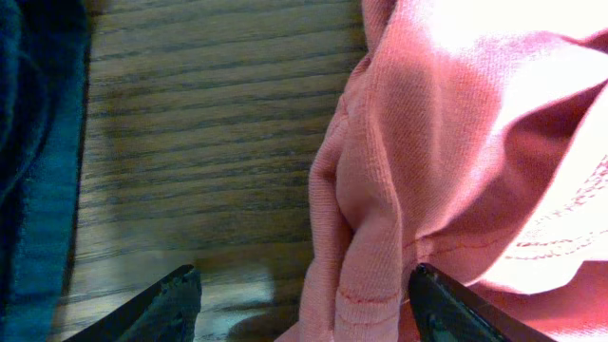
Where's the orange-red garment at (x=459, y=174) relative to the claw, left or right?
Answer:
Pretty sure it's right.
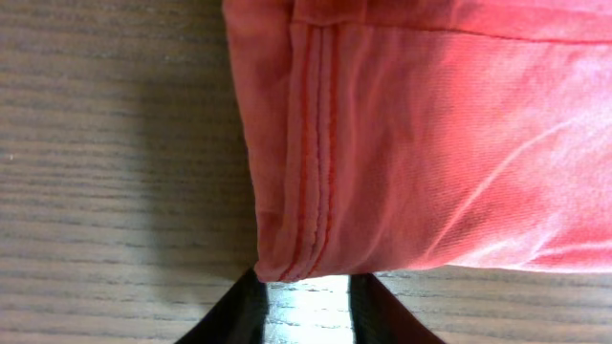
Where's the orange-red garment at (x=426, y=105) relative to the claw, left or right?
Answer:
Pretty sure it's right.
